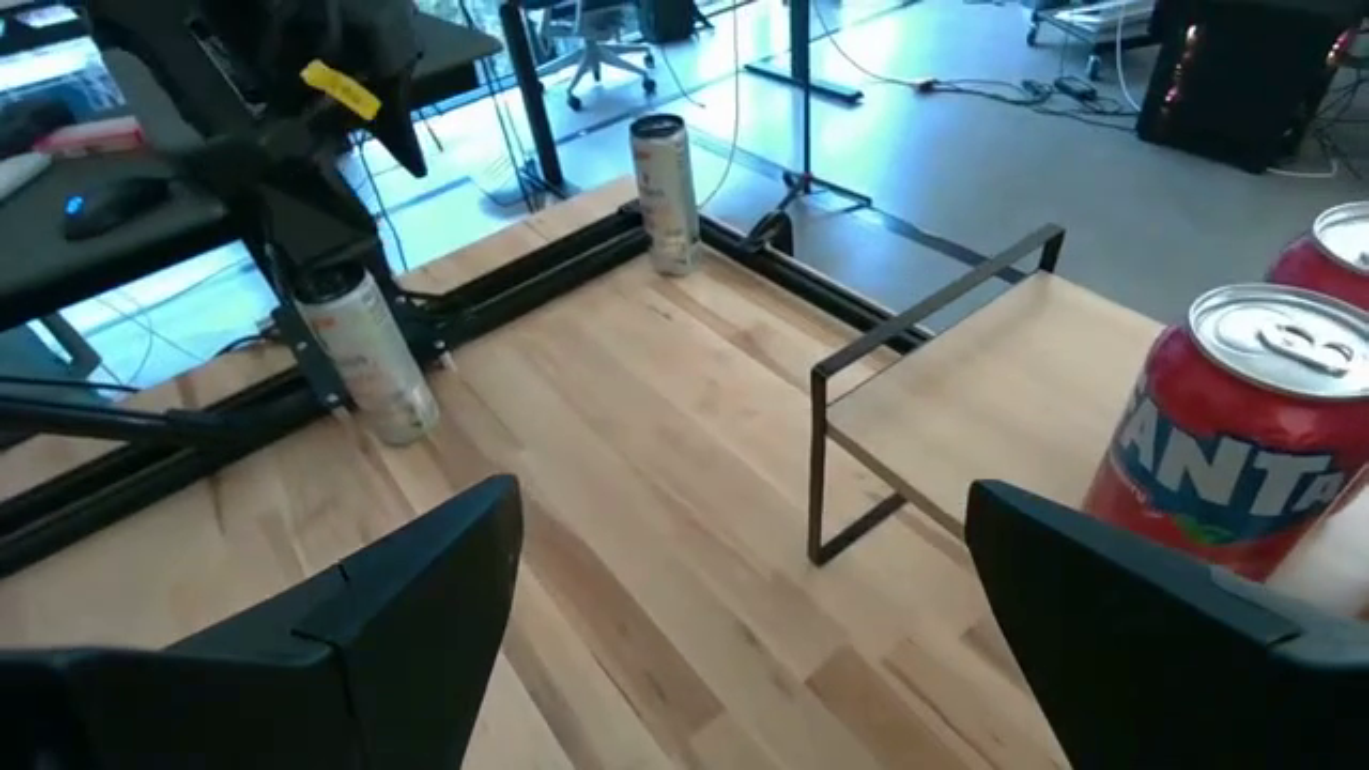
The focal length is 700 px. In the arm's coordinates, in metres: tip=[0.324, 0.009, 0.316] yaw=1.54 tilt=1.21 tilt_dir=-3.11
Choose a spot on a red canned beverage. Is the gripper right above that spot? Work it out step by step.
Red canned beverage: at (1237, 450)
Spot straight below the gripper: below the image
Offset right in the image ≈ 0.140 m
Offset up in the image ≈ 0.073 m
Image right, in the arm's axes = (cos(yaw), sin(yaw)) = (cos(1.54), sin(1.54)) = (0.031, 1.000)
Image up, in the arm's axes = (-sin(yaw), cos(yaw)) = (-1.000, 0.031)
Move = offset right × image right + offset up × image up = 0.140 × (0.031, 1.000) + 0.073 × (-1.000, 0.031) = (-0.069, 0.142) m
New position = tip + move = (0.324, 0.009) + (-0.069, 0.142) = (0.255, 0.151) m
Distance to move = √((-0.069)² + 0.142²) = 0.158 m
Lined up (within 0.02 m)? 0.158 ≥ 0.02, so no
